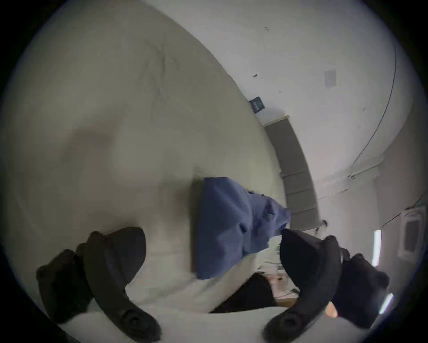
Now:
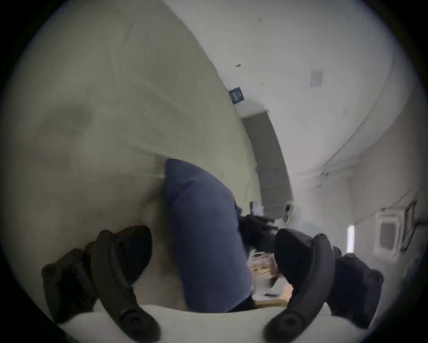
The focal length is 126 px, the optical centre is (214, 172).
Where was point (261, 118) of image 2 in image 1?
[282, 124]
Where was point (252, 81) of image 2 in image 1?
[269, 89]
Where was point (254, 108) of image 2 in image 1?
[275, 116]
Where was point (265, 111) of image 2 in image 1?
[286, 117]
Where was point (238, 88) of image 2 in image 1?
[258, 98]
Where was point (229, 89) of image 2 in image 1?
[249, 99]
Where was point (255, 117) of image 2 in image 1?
[276, 124]
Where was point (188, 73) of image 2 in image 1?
[213, 93]
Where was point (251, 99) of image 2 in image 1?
[271, 107]
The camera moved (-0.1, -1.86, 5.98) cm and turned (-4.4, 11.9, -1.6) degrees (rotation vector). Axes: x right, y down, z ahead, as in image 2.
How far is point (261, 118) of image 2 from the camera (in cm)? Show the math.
Same point in image 1: (282, 124)
Lens distortion: too large to triangulate
Depth ≈ 120.5 cm
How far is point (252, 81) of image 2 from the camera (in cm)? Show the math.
Same point in image 1: (269, 89)
Lens distortion: too large to triangulate
Depth ≈ 91.6 cm
